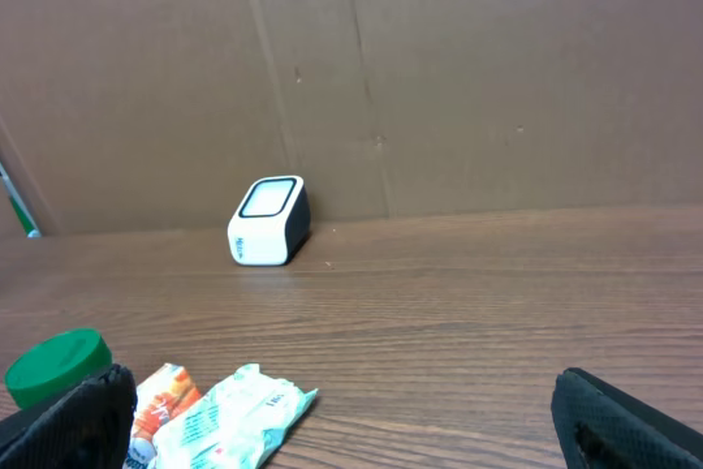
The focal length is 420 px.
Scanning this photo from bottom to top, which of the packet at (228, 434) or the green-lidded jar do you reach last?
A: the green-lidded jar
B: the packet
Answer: A: the green-lidded jar
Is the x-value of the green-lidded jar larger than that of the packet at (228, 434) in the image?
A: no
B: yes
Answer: A: no
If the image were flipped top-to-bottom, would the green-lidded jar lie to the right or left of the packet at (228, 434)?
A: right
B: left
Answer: B: left
